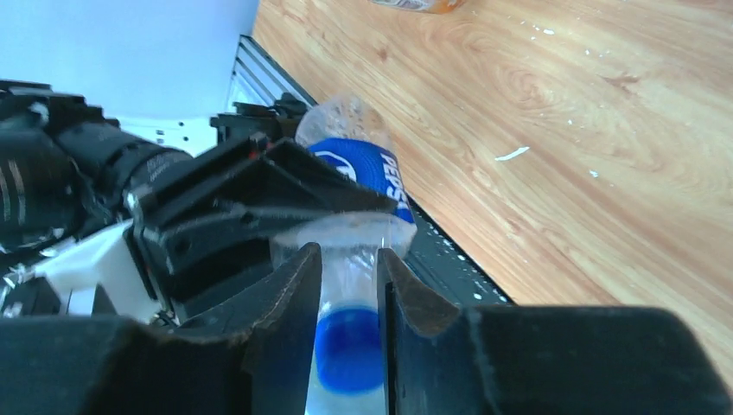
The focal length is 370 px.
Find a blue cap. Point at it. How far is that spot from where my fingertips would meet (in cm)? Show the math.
Where the fingertips would meet: at (347, 250), depth ≈ 14.9 cm
Blue cap: at (349, 367), depth ≈ 13.3 cm
Ahead = object depth - fingertip depth = 13.3 - 14.9 = -1.6 cm
Right of the fingertips ≈ 0.1 cm
Down from the fingertips ≈ 4.0 cm
Straight-line distance = √(ahead² + right² + down²) = √((-1.6)² + 0.1² + 4.0²) = 4.3 cm
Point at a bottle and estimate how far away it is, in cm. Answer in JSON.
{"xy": [342, 131], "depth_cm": 26.2}
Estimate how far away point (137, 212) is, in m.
0.162
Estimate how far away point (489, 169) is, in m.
0.363
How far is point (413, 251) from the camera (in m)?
0.445
